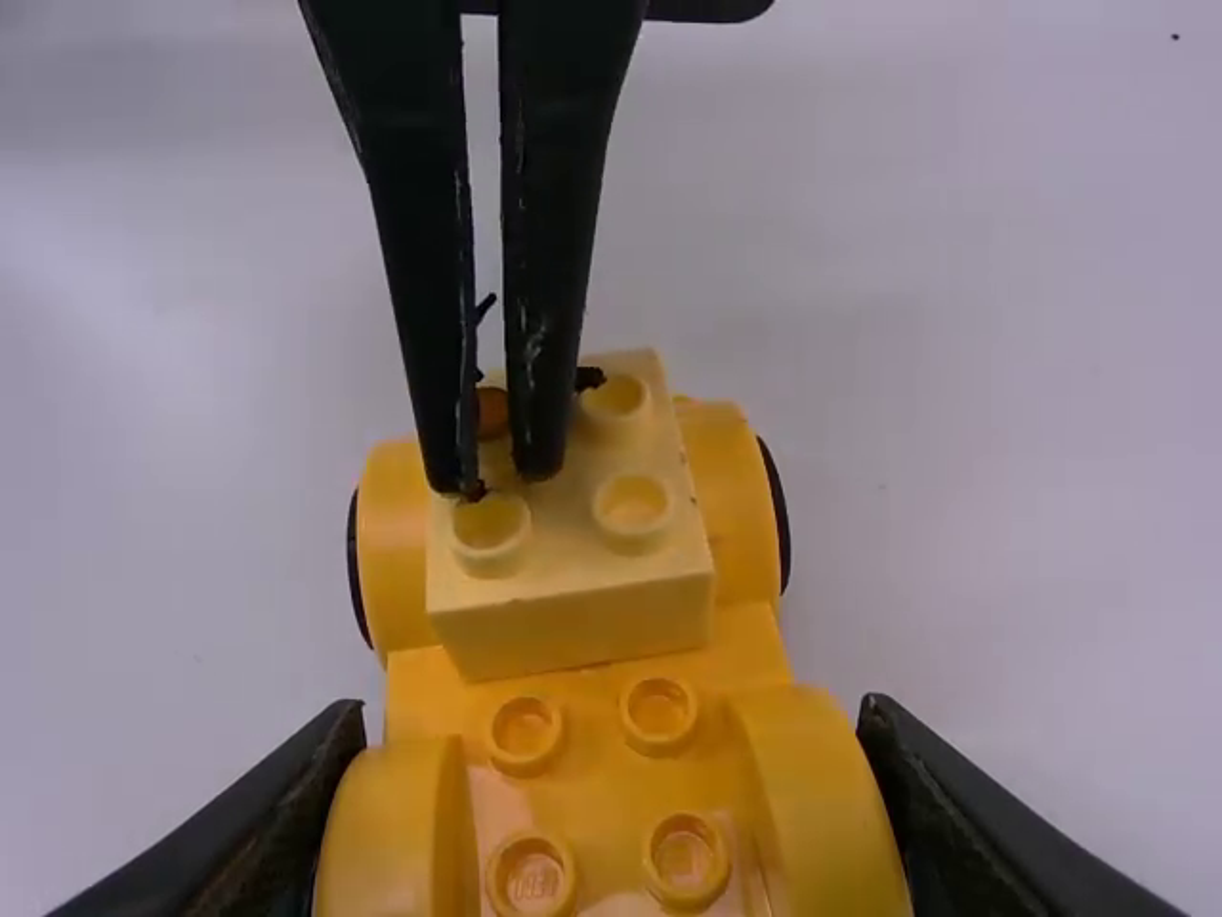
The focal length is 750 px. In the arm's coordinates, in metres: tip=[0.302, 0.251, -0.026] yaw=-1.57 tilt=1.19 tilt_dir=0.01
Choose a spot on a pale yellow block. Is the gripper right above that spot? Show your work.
Pale yellow block: pixel (573, 621)
Going straight down, the gripper lands at: (618, 742)
Offset right in the image ≈ -0.004 m
Offset up in the image ≈ 0.006 m
Image right, in the arm's axes = (cos(yaw), sin(yaw)) = (cos(-1.57), sin(-1.57)) = (0.001, -1.000)
Image up, in the arm's axes = (-sin(yaw), cos(yaw)) = (1.000, 0.001)
Move = offset right × image right + offset up × image up = -0.004 × (0.001, -1.000) + 0.006 × (1.000, 0.001) = (0.006, 0.004) m
Target = tip + move = (0.302, 0.251) + (0.006, 0.004) = (0.308, 0.255) m
Length of the move = √(0.006² + 0.004²) = 0.007 m
Lined up (within 0.02 m)? 0.007 < 0.02, so yes
